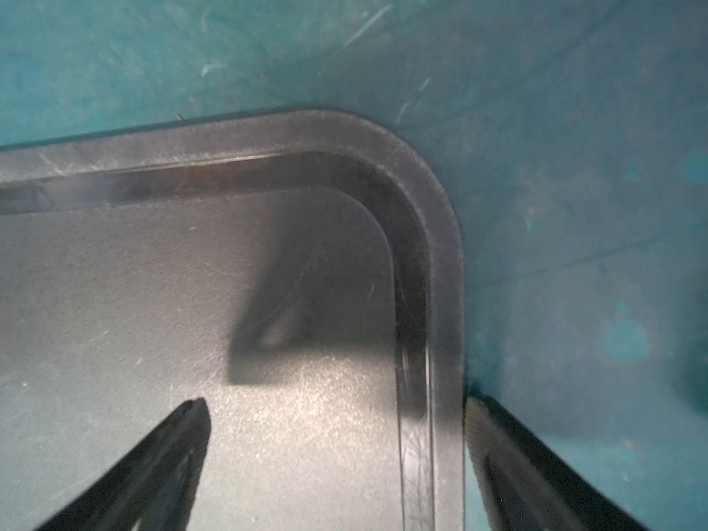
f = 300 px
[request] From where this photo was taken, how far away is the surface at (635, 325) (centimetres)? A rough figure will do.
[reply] Roughly 9 centimetres
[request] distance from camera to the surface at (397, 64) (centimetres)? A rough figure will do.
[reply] Roughly 8 centimetres
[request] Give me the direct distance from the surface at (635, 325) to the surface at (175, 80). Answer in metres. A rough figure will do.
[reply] Roughly 0.15 metres
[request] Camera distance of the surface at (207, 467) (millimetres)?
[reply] Roughly 113 millimetres
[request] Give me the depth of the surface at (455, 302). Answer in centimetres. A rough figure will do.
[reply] Roughly 9 centimetres
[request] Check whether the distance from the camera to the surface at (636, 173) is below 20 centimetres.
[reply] Yep
